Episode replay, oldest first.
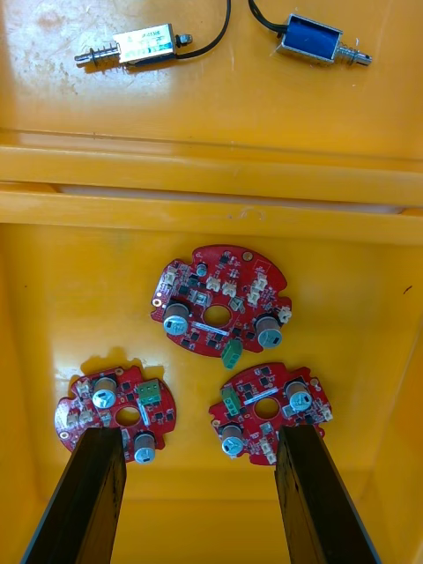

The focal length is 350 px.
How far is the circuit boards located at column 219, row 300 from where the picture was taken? 0.233 metres
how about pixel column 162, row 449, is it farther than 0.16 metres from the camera Yes
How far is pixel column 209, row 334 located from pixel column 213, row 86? 0.159 metres
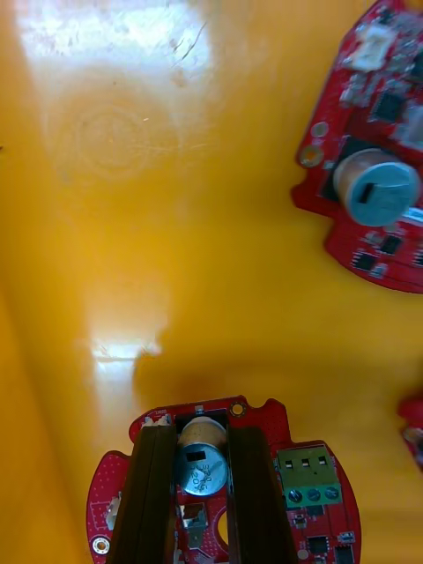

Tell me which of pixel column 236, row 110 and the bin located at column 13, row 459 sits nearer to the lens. Pixel column 236, row 110
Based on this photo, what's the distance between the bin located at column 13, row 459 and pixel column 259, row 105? 0.153 metres
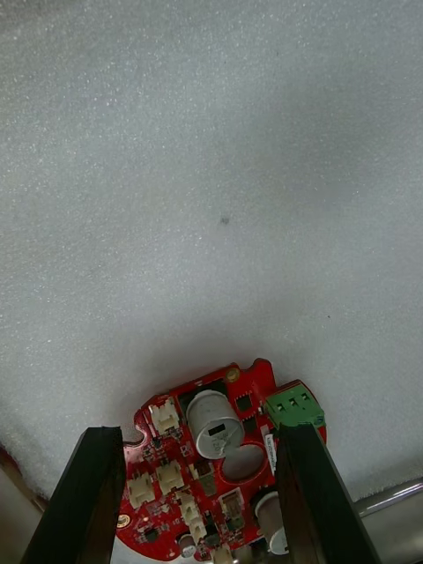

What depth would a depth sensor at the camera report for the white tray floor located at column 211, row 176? 0.107 metres
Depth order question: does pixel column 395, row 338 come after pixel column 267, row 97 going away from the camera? Yes
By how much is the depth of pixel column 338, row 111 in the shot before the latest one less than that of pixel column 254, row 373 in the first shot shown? 0.178 metres
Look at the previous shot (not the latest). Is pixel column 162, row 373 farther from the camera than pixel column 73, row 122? Yes
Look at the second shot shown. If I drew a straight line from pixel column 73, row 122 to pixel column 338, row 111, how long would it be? 0.072 metres
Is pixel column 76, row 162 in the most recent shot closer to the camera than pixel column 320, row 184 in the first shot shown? Yes
